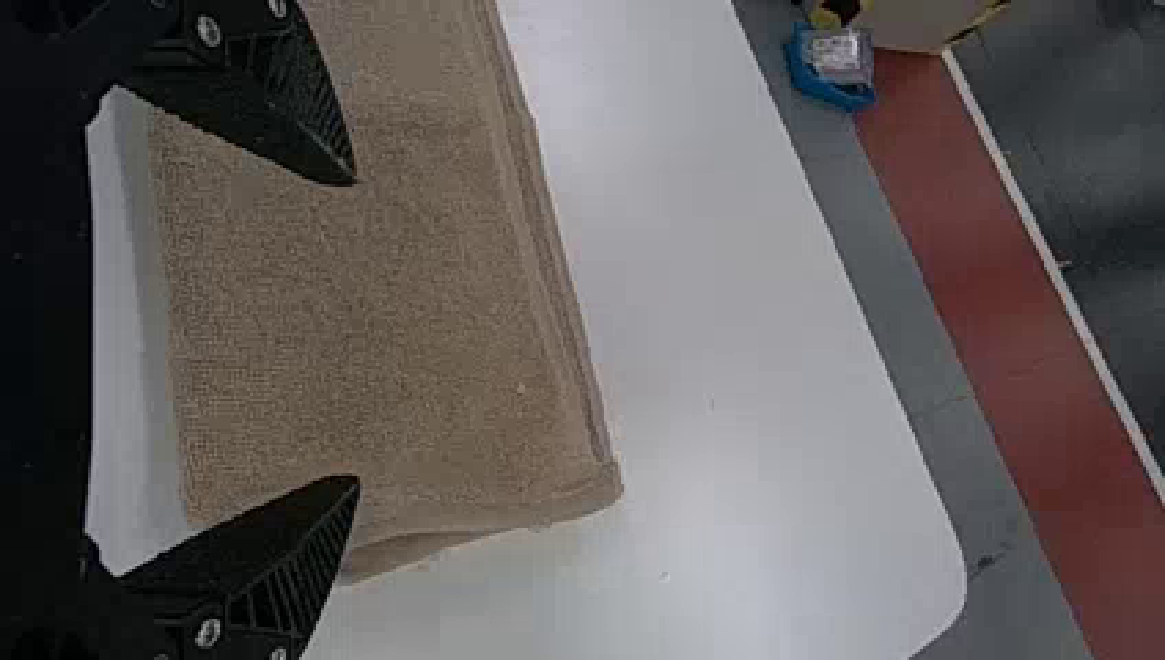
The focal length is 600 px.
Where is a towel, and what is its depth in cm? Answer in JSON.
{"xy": [383, 364], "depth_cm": 24.9}
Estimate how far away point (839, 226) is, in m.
1.782
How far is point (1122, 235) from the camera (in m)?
2.777
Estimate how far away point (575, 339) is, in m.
0.292
